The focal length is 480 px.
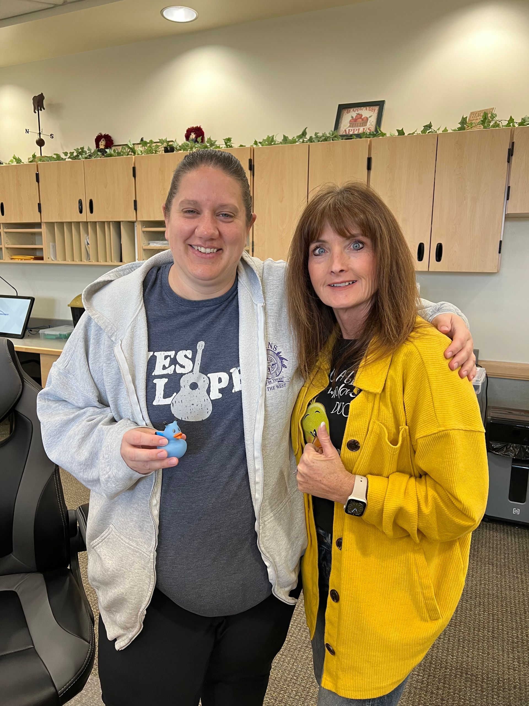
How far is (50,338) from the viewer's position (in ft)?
13.6

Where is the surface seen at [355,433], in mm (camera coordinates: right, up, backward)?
(197, -176, -1053)

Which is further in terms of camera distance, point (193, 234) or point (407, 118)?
point (407, 118)

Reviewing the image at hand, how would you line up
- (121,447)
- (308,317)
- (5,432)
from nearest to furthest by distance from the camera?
(121,447) → (308,317) → (5,432)

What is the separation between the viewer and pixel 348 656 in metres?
1.06

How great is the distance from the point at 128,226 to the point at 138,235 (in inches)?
6.1

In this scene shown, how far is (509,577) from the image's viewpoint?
247cm

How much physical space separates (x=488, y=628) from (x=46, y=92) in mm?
5140

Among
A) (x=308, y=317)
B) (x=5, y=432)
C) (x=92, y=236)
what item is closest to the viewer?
(x=308, y=317)

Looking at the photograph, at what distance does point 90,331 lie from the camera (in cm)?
111

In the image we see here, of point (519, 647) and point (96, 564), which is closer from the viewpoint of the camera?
point (96, 564)

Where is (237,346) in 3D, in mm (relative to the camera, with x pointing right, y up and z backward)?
(-64, 16, -1131)

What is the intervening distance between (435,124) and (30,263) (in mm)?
3544

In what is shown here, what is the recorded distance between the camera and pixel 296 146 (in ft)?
10.5

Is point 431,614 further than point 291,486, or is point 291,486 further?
point 291,486

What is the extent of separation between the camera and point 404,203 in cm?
303

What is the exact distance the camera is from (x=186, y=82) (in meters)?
3.85

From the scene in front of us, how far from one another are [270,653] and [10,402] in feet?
3.43

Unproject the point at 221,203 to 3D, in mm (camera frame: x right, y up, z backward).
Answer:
(-97, 340, -1101)

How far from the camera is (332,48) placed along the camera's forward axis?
11.1ft

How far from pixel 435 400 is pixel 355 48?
325 cm

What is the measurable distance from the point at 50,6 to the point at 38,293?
92.5 inches

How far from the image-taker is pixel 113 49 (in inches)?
159
